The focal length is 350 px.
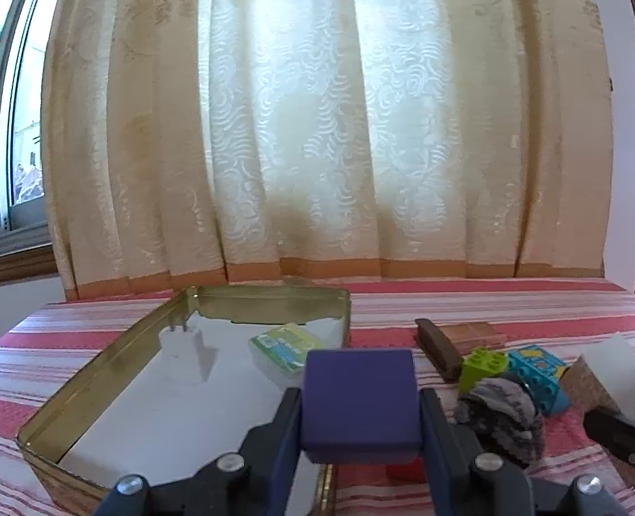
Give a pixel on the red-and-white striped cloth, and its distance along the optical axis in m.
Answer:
[538, 315], 0.396 m

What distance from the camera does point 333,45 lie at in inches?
17.01

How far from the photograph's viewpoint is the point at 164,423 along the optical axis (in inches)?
8.64

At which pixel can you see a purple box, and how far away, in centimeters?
(359, 405), 10.1 centimeters

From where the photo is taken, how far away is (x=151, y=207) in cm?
50.0

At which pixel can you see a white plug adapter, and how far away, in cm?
(183, 357), 26.9 cm

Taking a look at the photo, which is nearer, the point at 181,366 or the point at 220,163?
the point at 181,366

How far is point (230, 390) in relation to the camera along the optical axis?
0.873ft

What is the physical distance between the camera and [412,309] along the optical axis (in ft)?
1.417

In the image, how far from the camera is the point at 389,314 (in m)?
0.421

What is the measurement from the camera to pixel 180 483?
6.9 centimetres

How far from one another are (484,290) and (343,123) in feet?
1.093

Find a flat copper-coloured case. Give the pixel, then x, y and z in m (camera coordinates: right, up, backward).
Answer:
[474, 334], at (0.160, -0.076, -0.319)

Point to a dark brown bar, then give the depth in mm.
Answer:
(440, 351), 285 mm

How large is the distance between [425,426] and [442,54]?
1.731 ft

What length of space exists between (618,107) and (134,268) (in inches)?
42.05

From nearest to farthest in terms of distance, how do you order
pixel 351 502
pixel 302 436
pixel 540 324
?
pixel 302 436, pixel 351 502, pixel 540 324

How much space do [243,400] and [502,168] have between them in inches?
20.56

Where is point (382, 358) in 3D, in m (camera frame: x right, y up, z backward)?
(0.022, -0.034, -0.113)

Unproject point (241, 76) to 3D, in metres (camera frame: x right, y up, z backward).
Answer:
(-0.114, 0.265, -0.443)

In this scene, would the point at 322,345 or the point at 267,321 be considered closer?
the point at 322,345

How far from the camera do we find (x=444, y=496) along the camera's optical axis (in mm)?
63

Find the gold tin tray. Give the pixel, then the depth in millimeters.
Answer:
(189,309), 391 millimeters
